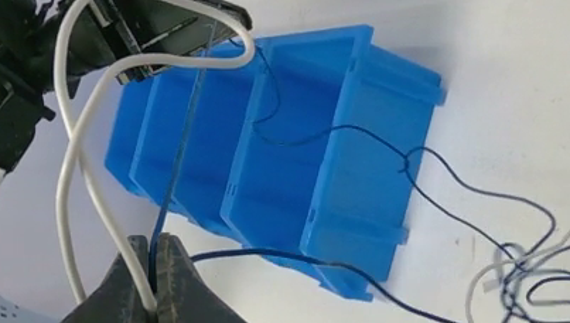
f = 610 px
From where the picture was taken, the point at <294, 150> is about 693 mm away.
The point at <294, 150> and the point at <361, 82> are 159 mm apart.
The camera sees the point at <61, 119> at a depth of 991 mm.
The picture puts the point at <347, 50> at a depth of 609 mm.
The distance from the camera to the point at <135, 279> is 104 mm.
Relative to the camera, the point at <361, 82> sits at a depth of 555 mm.
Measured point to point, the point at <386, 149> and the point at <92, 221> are 635 mm apart.
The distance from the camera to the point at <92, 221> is 1042 mm.
